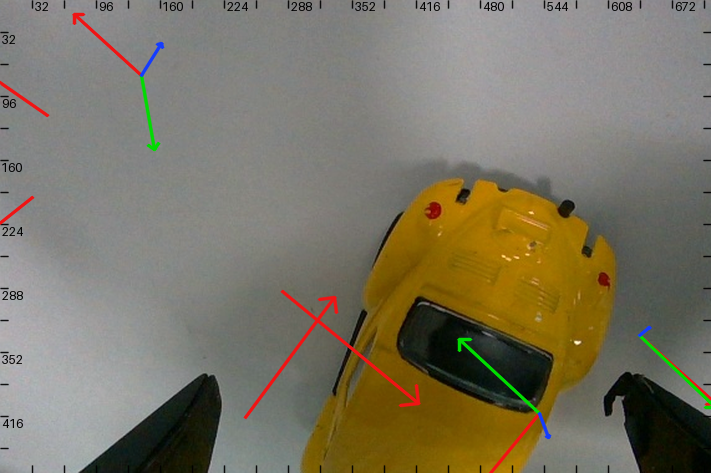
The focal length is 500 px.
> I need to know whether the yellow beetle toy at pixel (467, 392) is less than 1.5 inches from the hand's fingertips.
yes
